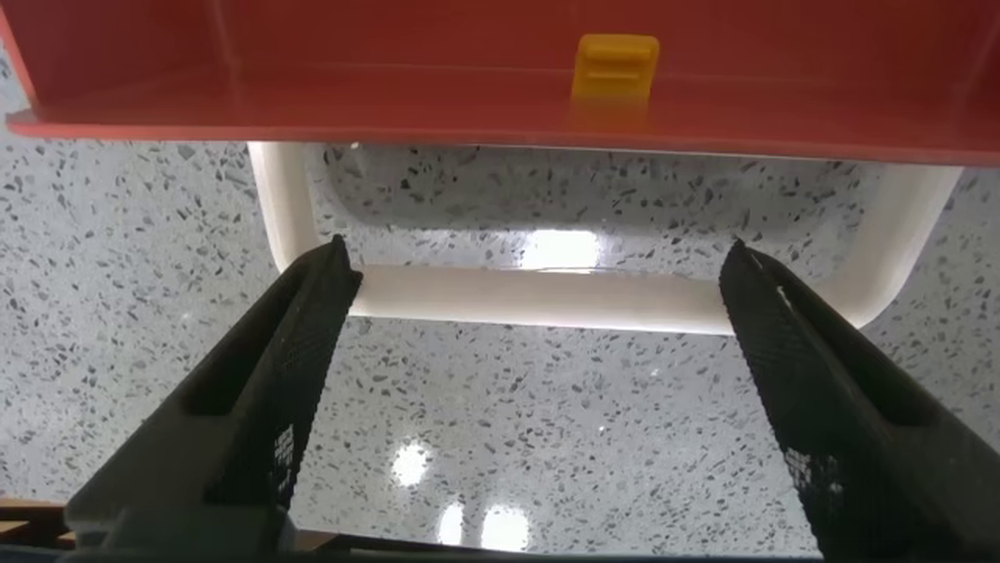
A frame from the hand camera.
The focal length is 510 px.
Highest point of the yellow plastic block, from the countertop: 3.5 centimeters.
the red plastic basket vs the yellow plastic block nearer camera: The yellow plastic block.
